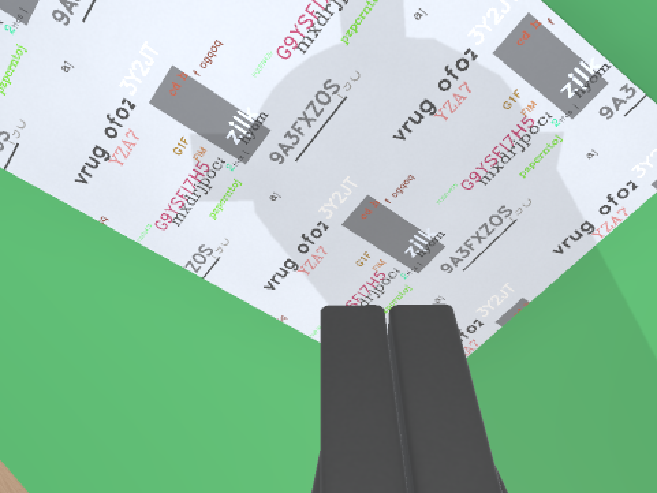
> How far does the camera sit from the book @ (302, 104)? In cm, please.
16.6 cm.
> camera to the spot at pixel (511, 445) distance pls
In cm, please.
27.2 cm.
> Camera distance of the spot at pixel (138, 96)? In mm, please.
165 mm.
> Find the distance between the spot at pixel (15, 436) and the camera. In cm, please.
26.5 cm.
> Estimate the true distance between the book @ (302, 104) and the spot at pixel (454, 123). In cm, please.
4.0 cm.
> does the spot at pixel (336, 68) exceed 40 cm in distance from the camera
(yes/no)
No.
